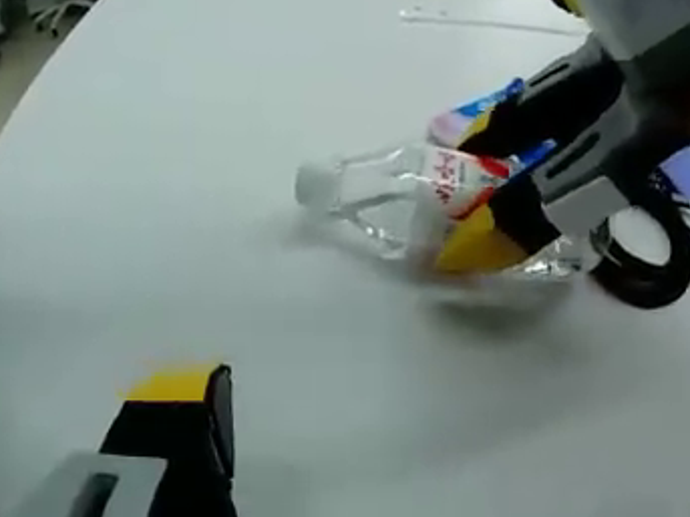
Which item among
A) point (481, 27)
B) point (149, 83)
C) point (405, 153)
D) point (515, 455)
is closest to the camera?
point (515, 455)

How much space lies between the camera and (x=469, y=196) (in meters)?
0.20

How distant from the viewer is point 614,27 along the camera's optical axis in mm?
112

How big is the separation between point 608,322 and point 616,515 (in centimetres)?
11.7

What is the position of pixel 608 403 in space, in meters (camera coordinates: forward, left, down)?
(0.185, -0.131, 0.083)

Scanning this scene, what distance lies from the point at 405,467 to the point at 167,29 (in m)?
0.49

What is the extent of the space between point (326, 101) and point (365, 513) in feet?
0.97

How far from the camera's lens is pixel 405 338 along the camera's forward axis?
0.698ft

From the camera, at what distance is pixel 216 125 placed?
0.31 meters

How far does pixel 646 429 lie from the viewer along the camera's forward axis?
17.3 centimetres

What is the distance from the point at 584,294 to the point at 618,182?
0.352 ft

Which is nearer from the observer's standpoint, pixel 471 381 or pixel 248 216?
pixel 471 381

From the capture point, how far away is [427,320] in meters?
0.22

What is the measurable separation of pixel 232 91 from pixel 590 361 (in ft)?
1.10

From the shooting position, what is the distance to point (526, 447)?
0.576 ft

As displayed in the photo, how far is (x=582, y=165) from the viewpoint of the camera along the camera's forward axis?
15.1 centimetres

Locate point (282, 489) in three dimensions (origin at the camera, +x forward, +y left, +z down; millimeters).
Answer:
(167, 33, 101)

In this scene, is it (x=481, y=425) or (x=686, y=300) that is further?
(x=686, y=300)

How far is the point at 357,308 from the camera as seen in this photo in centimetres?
22.3

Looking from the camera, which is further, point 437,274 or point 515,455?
point 437,274

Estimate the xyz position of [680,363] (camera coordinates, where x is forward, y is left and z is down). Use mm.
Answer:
(194, -194, 74)

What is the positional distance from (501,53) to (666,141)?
0.35 meters

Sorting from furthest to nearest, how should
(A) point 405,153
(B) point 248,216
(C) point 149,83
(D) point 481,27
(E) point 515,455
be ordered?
(D) point 481,27 > (C) point 149,83 > (B) point 248,216 > (A) point 405,153 > (E) point 515,455
